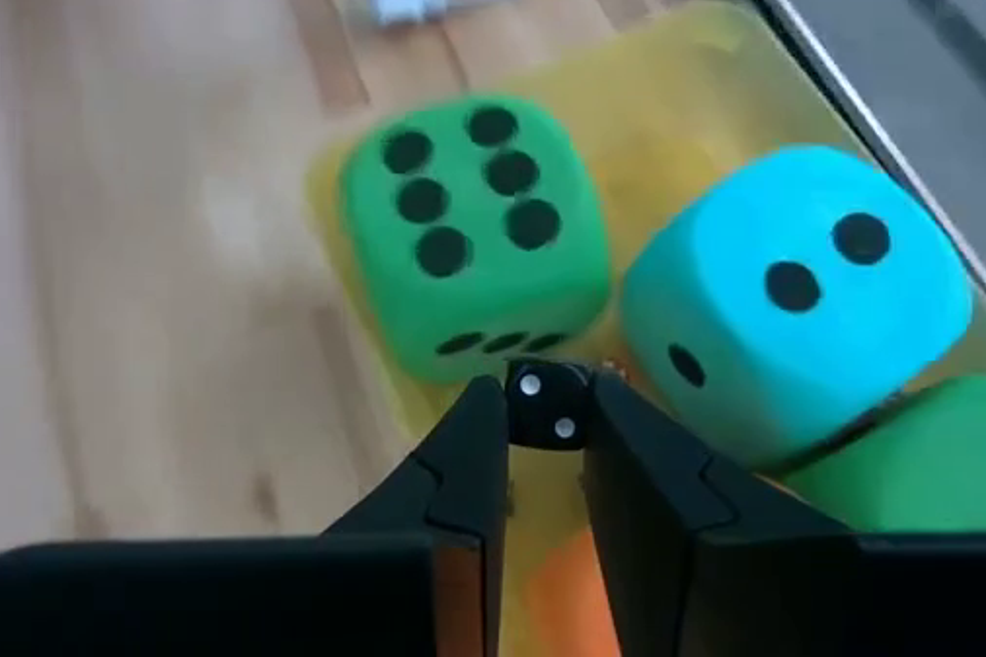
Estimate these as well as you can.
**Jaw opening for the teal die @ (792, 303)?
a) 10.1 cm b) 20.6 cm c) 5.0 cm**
a) 10.1 cm

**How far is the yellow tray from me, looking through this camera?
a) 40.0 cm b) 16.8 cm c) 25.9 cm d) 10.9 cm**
c) 25.9 cm

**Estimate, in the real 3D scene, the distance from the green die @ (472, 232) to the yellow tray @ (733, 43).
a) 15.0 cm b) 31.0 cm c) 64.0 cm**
a) 15.0 cm

